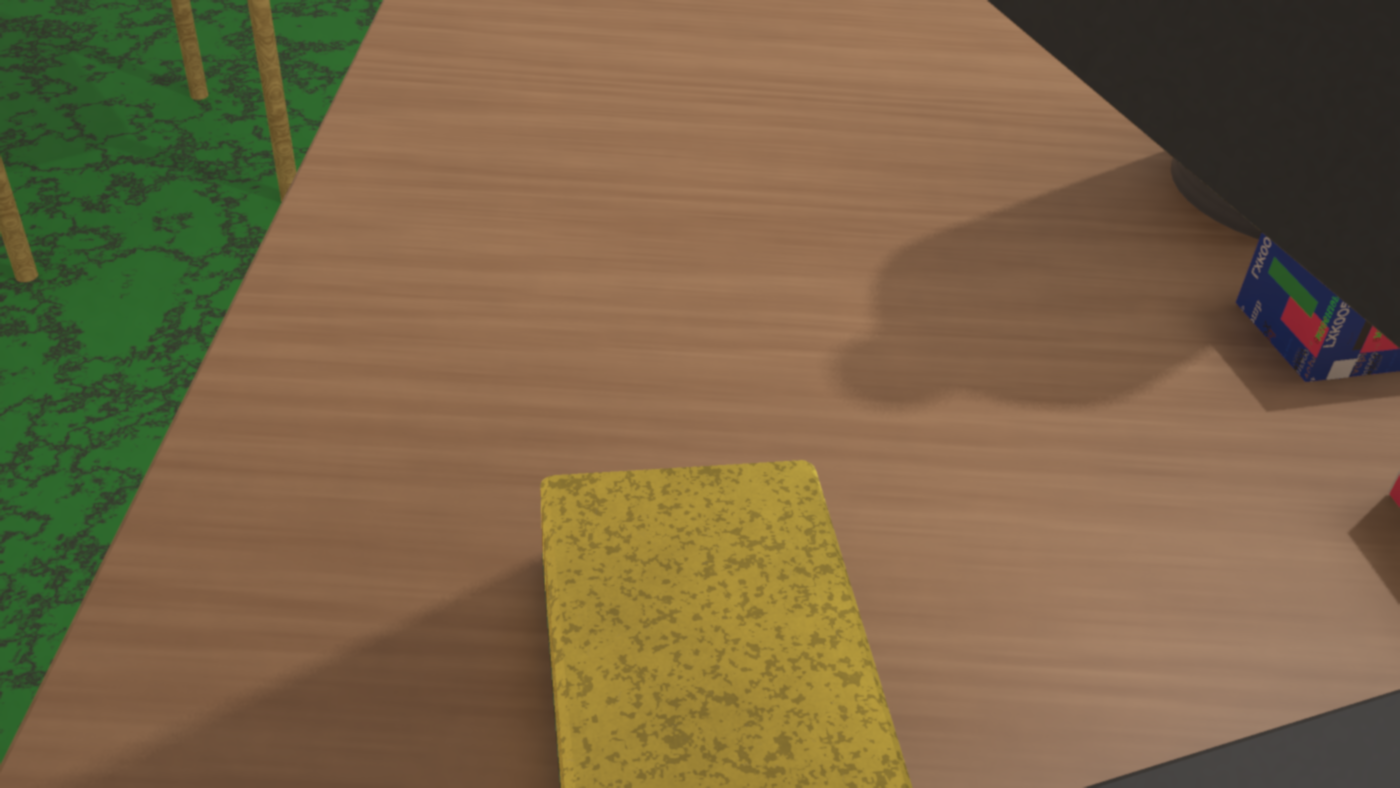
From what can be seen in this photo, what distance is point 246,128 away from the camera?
2.201m

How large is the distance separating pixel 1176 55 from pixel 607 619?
0.560ft

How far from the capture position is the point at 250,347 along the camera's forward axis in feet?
1.387

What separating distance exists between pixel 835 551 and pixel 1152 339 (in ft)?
0.594

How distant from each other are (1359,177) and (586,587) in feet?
0.590

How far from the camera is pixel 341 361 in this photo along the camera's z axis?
16.54 inches

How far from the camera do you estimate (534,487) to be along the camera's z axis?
0.382 metres

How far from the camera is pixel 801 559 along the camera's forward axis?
323 mm

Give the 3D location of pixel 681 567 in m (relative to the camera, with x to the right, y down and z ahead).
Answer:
(-0.004, 0.041, 0.319)

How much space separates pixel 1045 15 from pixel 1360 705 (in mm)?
181

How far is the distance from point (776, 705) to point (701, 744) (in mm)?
19

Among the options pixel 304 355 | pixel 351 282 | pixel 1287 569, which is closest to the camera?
pixel 1287 569

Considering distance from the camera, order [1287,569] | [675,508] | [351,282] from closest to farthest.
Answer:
[675,508] < [1287,569] < [351,282]

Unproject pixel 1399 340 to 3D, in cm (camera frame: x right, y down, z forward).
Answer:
(12.2, -0.9, 23.7)

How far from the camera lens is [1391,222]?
0.767ft

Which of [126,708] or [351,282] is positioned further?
[351,282]

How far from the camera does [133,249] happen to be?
1.927 metres

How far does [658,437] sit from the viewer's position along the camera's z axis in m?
0.401

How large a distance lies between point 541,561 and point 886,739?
0.115 metres

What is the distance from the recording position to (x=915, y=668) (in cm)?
34.0

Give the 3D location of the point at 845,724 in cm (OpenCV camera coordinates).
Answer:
(3.1, 7.0, 28.7)

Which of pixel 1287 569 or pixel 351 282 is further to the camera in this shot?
pixel 351 282
